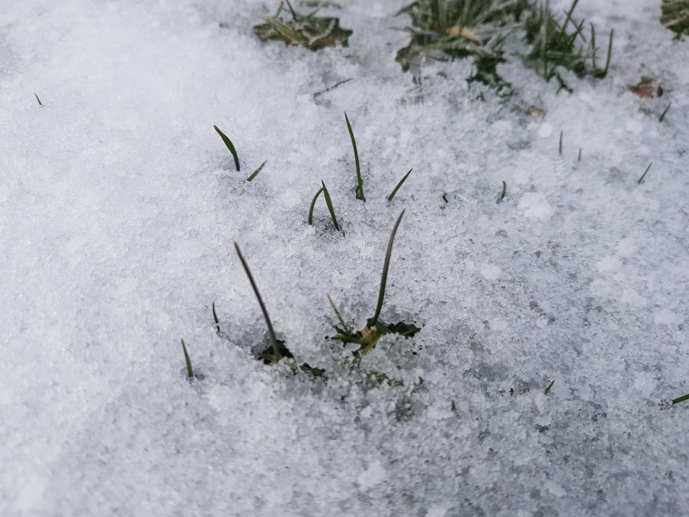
the clump of grass at column 373, row 322 width across:
1.6 in.
the grass tuft at column 356, row 162 major axis length:
1.7 in.
viewer distance to the clump of grass at column 373, row 322:
10.1 in.
length of the clump of grass at column 373, row 322:
2.5 in.
closest between the green grass blade at column 260, row 303 and the grass tuft at column 356, row 162:
The green grass blade.
